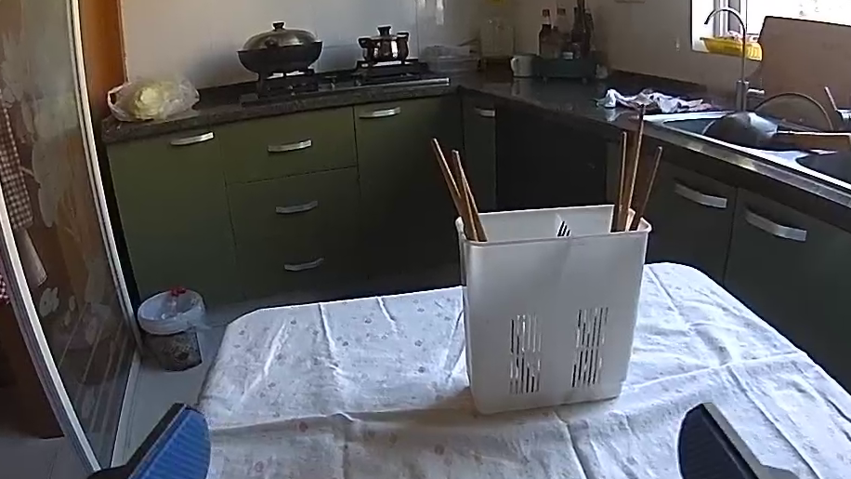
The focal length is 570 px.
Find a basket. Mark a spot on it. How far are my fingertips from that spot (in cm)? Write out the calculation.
Where the fingertips would meet: at (442, 401), depth ≈ 13.1 cm
Basket: at (548, 308), depth ≈ 42.6 cm
Ahead = object depth − fingertip depth = 42.6 − 13.1 = 29.5 cm
Right of the fingertips ≈ 8.0 cm
Down from the fingertips ≈ 0.7 cm
Straight-line distance = √(ahead² + right² + down²) = √(29.5² + 8.0² + 0.7²) = 30.6 cm
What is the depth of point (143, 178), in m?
1.73
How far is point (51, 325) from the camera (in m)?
1.07
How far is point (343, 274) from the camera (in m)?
2.14
